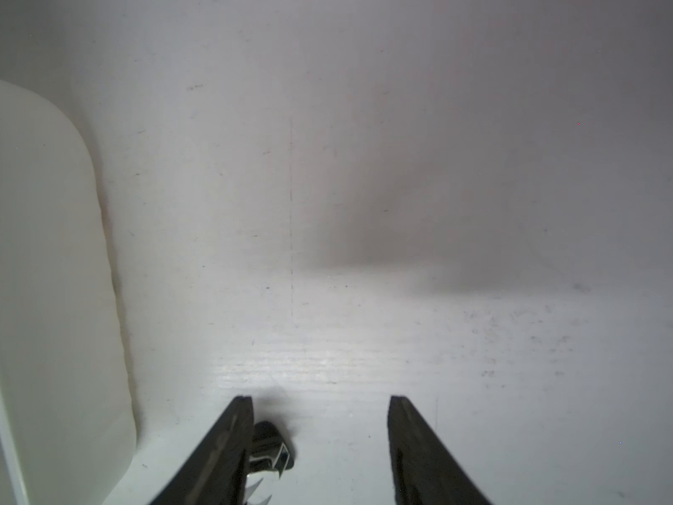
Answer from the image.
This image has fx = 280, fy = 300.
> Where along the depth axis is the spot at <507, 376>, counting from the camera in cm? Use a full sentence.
From where the picture was taken, the spot at <507, 376> is about 13.6 cm away.
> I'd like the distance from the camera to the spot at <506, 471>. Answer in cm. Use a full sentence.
In this image, the depth of the spot at <506, 471> is roughly 14.5 cm.
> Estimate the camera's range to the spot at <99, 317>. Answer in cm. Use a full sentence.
The spot at <99, 317> has a depth from the camera of 13.5 cm.
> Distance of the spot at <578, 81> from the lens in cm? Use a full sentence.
The z-distance from the camera to the spot at <578, 81> is 11.2 cm.
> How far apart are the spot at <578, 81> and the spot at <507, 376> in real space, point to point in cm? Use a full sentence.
The direct distance between the spot at <578, 81> and the spot at <507, 376> works out to 11.4 cm.
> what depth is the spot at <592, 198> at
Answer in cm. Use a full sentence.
The spot at <592, 198> has a depth from the camera of 11.9 cm.
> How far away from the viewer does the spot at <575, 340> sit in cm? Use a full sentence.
The depth at the spot at <575, 340> is 12.9 cm.
